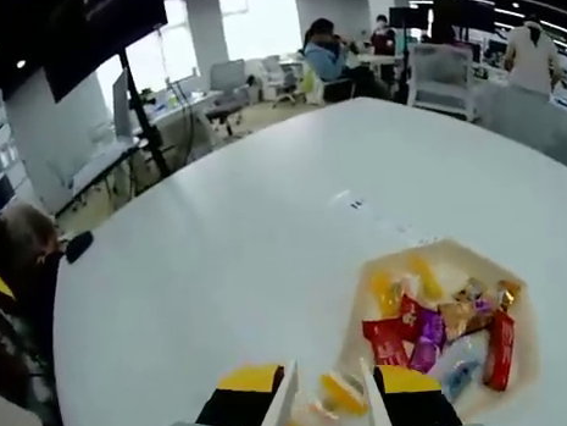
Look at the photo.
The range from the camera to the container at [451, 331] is 179 millimeters.
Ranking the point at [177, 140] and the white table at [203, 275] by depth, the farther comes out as the point at [177, 140].
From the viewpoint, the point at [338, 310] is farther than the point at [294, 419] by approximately 92 millimeters.
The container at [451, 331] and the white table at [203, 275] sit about 313 millimeters from each other.
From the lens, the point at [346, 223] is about 363 millimeters away.
